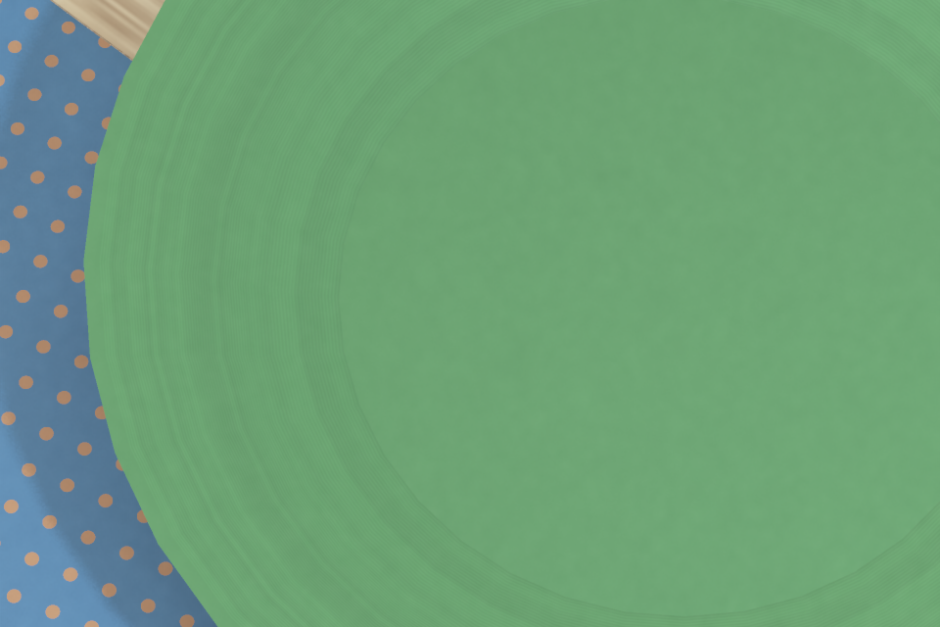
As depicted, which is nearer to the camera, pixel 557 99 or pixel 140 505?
pixel 140 505

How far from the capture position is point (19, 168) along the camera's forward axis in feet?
2.756

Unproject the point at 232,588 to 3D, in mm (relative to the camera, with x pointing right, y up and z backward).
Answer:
(-45, -52, -784)

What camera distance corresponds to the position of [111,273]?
80.7 cm

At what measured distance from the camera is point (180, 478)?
2.602 ft

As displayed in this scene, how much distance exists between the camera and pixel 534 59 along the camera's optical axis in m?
0.846

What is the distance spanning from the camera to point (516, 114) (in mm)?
841

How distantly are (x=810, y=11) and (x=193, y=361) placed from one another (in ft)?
0.492

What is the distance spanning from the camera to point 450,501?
80.9 cm

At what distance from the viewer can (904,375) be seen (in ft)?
2.694

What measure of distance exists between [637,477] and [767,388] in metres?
0.032

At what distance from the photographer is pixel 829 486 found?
31.96 inches

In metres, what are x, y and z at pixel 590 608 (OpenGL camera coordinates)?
(0.023, -0.057, -0.801)

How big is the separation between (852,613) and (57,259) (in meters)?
0.175

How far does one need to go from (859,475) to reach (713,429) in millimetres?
30

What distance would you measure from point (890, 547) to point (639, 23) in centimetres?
12.3

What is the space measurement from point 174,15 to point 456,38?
6.0cm

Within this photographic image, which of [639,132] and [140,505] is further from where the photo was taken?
[639,132]

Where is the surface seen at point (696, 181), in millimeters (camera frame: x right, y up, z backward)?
(46, 27, -836)

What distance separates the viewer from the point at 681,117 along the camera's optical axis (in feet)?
2.761
